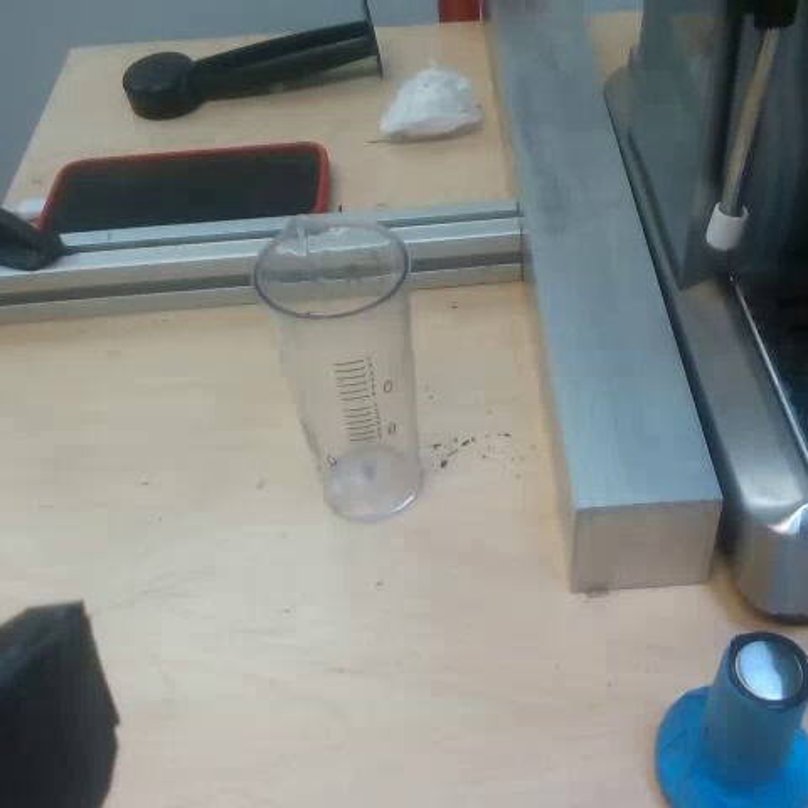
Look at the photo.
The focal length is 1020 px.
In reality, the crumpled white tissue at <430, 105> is 51 mm wide.
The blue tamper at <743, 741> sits 293 mm from the camera.
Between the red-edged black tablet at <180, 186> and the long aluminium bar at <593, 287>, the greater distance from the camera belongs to the red-edged black tablet.
